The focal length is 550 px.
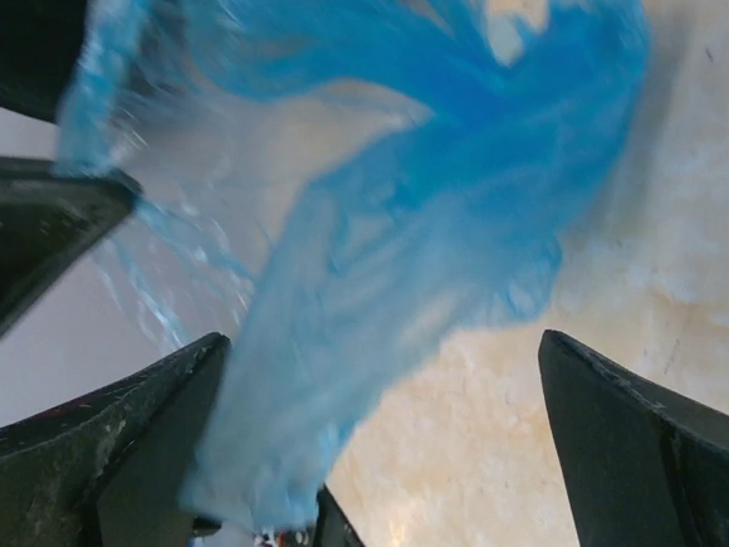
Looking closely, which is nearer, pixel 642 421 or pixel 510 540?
pixel 642 421

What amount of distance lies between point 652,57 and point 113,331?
0.73 meters

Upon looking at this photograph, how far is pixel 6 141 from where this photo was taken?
64.6 cm

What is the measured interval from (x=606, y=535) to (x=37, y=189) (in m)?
0.17

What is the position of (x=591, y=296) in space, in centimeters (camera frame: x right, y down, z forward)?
(10.9, 1.1, 25.3)

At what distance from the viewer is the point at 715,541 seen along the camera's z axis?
66 mm

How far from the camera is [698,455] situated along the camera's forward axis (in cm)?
7.0

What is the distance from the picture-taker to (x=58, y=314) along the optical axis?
2.367 feet

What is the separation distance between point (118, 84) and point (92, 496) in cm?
11.7

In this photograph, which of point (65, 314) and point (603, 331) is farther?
point (65, 314)

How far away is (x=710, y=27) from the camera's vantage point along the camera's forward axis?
21.0 cm

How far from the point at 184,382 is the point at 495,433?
0.756 feet

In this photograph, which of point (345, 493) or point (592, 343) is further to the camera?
point (345, 493)

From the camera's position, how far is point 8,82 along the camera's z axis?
398 mm

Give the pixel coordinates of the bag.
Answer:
(406, 214)

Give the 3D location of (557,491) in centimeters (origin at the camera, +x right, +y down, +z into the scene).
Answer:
(9.5, 10.7, 26.2)

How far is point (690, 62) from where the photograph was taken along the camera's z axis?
0.710 feet

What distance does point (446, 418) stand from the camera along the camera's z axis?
34.5cm
